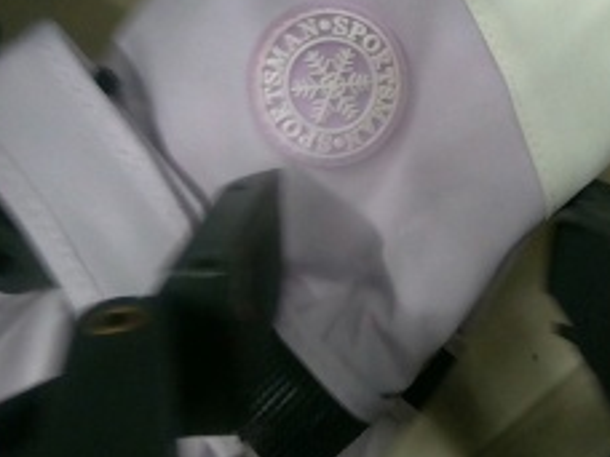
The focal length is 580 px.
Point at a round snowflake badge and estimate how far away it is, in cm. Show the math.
Pixel: (330, 81)
Edges: (327, 9), (327, 161)
Span in the image = 161 − 9 = 152 px
True span ≈ 2.5 cm
Distance = focal length × true span ÷ span in the image = 580 × 2.5 ÷ 152 = 9.5 cm
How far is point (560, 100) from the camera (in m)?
0.091
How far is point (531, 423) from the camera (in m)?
0.153
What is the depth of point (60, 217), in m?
0.108
